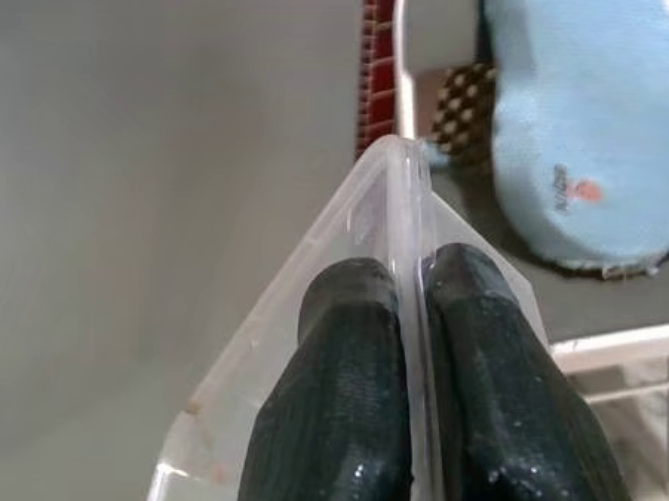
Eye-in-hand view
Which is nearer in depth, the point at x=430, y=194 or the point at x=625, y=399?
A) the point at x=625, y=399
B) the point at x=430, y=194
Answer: B
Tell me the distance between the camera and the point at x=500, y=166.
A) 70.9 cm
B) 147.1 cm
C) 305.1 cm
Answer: A
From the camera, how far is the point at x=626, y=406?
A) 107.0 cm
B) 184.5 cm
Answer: A
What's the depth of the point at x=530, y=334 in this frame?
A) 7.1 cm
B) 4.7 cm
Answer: A
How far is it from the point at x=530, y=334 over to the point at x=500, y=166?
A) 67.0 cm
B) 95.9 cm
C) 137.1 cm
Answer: A
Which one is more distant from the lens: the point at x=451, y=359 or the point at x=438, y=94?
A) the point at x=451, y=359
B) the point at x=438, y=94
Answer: B
